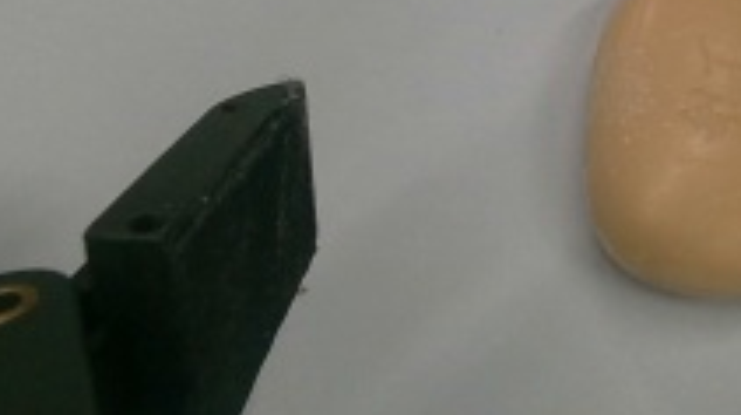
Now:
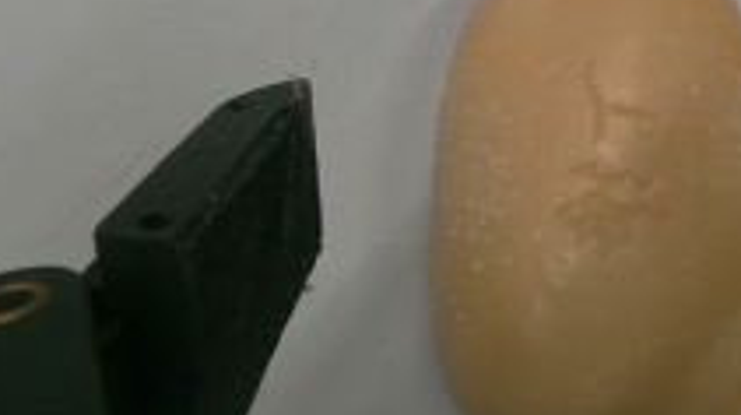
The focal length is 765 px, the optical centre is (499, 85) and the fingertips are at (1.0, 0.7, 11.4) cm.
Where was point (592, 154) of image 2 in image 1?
[702, 83]
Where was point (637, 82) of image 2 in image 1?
[732, 47]
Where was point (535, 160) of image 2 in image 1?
[666, 83]
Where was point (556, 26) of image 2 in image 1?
[679, 11]
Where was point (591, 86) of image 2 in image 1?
[703, 46]
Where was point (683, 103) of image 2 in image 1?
out of view
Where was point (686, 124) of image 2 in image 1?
out of view
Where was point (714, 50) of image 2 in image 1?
out of view
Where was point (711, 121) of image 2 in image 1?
out of view
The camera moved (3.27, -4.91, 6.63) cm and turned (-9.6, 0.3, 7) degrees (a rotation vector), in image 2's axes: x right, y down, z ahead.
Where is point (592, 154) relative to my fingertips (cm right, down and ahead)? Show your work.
In image 1: (702, 83)
Lens distortion: small
With the camera's turn undone = (702, 83) rotated by (9.6, -0.3, -7) degrees = (692, -71)
Shift in y = -71 - 154 = -225 px
Pixels from centre = -71 - 85 = -156 px
Depth = (focal length * move down - pixels from centre * move ahead) / shift = (765 * (-4.91) - (-156) * 6.63) / (-225) = (-3756.15 - (-1034.28)) / (-225) = -2721.87 / (-225) = 12.1 cm
Right of the camera = (x - centre x) * depth / focal length = (592 - 499) * 12.1 / 765 = 1.5 cm
Down from the camera = (y - centre y) * depth / focal length = (154 - 85) * 12.1 / 765 = 1.1 cm
Offset = (right, down, depth) - fingertips = (1.5, 1.1, 12.1) - (1.0, 0.7, 11.4) = (0.5, 0.4, 0.7) cm
Between the fingers? maybe
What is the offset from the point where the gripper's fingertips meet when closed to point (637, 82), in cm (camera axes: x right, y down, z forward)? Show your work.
In image 1: (732, 47)
Lens distortion: small
With the camera's turn undone = (732, 47) rotated by (9.6, -0.3, -7) degrees = (719, -112)
Shift in y = -112 - 82 = -194 px
Pixels from centre = -112 - 85 = -197 px
Depth = (focal length * move down - pixels from centre * move ahead) / shift = (765 * (-4.91) - (-197) * 6.63) / (-194) = (-3756.15 - (-1306.11)) / (-194) = -2450.04 / (-194) = 12.6 cm
Right of the camera = (x - centre x) * depth / focal length = (637 - 499) * 12.6 / 765 = 2.3 cm
Down from the camera = (y - centre y) * depth / focal length = (82 - 85) * 12.6 / 765 = 0.0 cm
Offset = (right, down, depth) - fingertips = (2.3, 0.0, 12.6) - (1.0, 0.7, 11.4) = (1.3, -0.7, 1.2) cm
Between the fingers? maybe
